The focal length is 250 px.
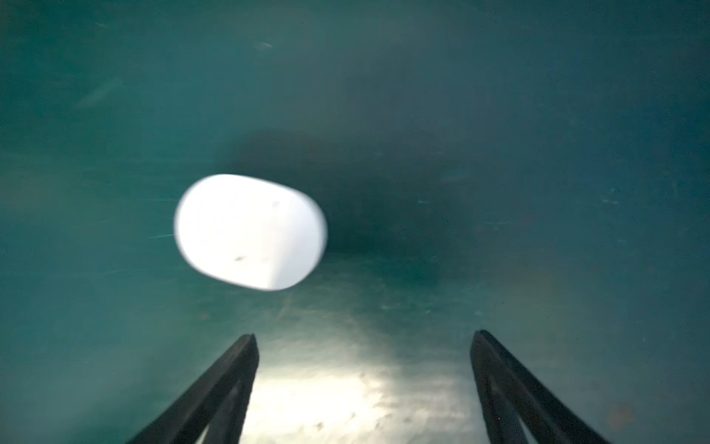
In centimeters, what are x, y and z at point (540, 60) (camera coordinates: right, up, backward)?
(8.7, 6.3, -11.8)

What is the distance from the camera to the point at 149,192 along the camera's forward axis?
12.4 cm

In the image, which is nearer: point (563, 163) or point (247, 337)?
point (247, 337)

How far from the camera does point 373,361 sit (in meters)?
0.12

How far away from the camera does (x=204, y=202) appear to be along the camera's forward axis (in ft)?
0.32

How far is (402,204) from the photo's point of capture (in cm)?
12.1

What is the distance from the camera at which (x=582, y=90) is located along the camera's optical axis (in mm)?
118

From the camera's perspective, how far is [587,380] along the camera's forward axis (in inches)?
4.73

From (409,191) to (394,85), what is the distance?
4.8 centimetres

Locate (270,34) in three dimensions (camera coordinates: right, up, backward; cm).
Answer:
(-4.3, 7.6, -12.1)

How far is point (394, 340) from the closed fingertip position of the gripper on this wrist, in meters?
0.04

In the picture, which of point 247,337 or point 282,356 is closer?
point 247,337

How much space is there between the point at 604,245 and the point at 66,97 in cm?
27.3

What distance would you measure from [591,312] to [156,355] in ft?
0.71

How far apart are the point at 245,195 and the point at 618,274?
0.17 m

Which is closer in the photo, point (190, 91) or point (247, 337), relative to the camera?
point (247, 337)

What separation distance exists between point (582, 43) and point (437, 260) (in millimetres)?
119

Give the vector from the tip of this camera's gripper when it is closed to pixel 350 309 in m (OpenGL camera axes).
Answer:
(-0.002, 0.001, -0.028)

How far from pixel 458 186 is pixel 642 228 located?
0.294 ft

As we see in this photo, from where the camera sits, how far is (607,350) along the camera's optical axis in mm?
120

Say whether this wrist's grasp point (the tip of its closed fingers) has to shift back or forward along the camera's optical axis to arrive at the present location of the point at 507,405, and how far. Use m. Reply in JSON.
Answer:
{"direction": "back", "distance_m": 0.023}

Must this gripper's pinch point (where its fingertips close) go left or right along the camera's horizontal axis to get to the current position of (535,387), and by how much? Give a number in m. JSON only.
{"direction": "right", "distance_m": 0.048}

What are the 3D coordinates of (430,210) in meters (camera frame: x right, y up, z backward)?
(0.035, -0.004, -0.121)

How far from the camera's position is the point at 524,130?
0.12m

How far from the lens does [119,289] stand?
0.12 m
